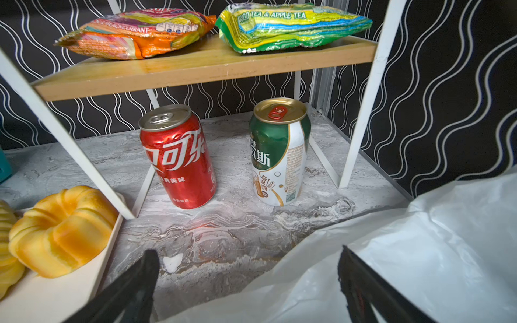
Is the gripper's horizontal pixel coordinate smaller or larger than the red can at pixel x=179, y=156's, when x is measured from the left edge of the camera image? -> larger
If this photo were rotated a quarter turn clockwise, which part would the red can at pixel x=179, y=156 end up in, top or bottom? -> top
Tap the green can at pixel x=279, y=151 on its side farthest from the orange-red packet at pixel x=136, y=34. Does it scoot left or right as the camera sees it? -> left
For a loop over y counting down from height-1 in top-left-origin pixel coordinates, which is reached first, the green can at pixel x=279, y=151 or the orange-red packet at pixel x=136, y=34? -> the green can
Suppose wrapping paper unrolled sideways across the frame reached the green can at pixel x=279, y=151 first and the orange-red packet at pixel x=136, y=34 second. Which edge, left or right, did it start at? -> right
